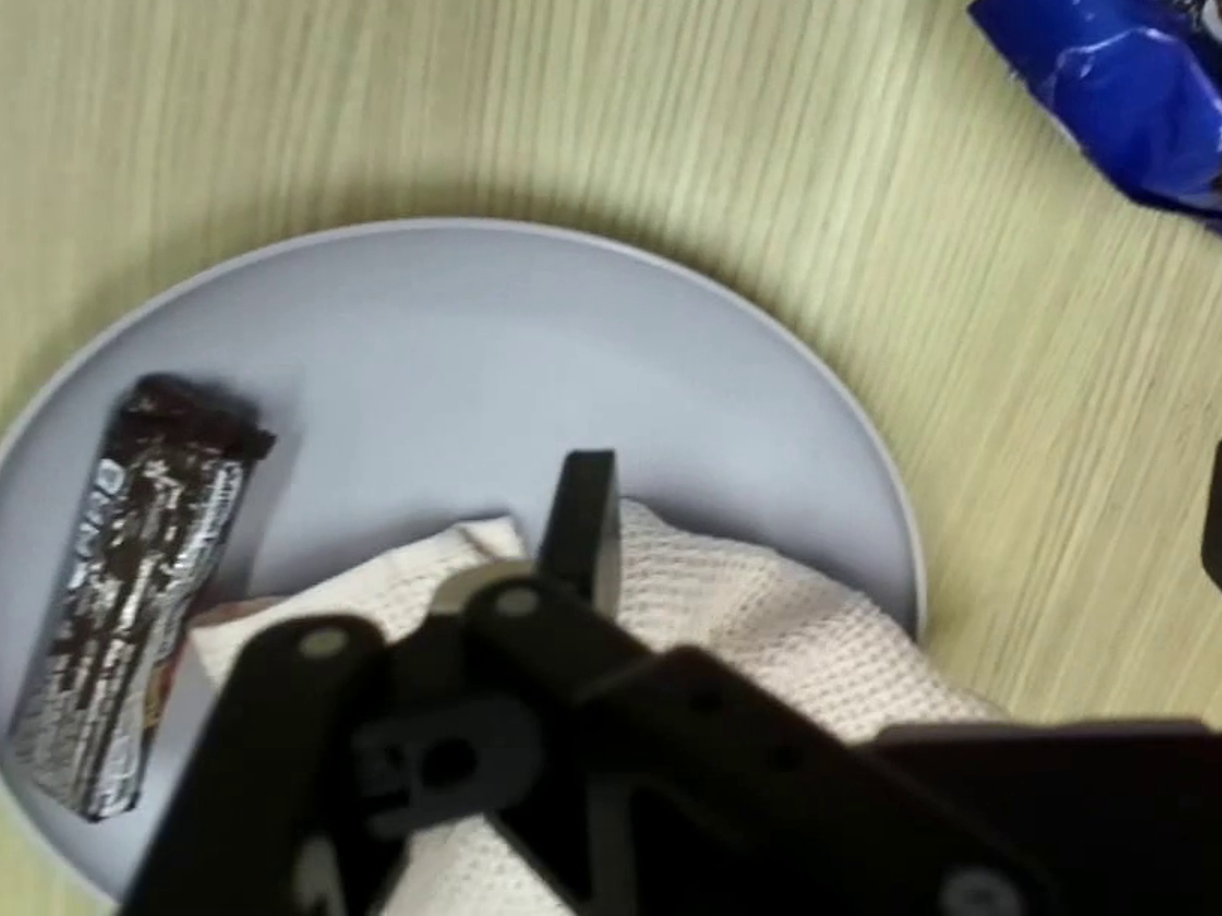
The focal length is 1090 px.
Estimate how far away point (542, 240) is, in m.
0.27
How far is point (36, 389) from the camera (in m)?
0.28
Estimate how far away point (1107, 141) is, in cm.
24.6
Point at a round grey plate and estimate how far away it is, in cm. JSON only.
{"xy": [414, 317], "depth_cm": 28.0}
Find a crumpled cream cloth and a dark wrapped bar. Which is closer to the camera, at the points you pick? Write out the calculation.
Crumpled cream cloth: pixel (775, 610), depth: about 30.8 cm
Dark wrapped bar: pixel (135, 586), depth: about 27.1 cm
Compare the depths: 27.1 < 30.8
Answer: dark wrapped bar
